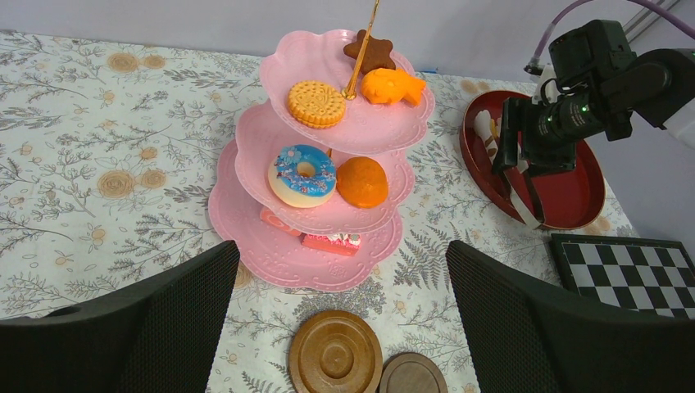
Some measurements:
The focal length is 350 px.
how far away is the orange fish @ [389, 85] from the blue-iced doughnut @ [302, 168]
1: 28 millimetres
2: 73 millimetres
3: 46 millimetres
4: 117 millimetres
4
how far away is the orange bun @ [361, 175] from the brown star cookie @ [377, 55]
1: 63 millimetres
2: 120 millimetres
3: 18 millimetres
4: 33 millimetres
2
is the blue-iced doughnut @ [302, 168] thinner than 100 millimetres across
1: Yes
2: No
1
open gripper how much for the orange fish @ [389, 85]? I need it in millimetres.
31 millimetres
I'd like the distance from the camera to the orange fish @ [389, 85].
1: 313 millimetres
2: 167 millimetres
1
